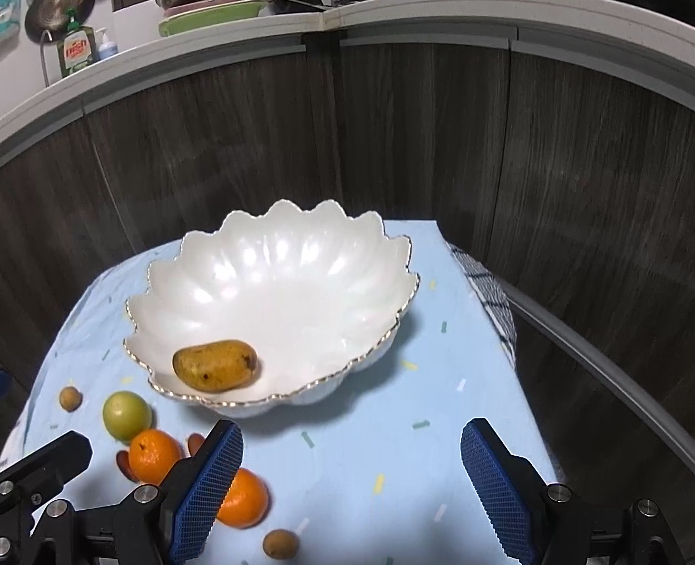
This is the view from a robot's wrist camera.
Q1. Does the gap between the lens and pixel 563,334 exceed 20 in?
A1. no

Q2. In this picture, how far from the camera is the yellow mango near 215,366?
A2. roughly 25.6 cm

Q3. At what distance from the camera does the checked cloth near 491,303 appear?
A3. roughly 34.9 cm

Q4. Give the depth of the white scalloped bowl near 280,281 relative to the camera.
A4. roughly 39.6 cm

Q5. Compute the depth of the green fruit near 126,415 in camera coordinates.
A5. roughly 23.0 cm

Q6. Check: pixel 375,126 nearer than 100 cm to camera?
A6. yes

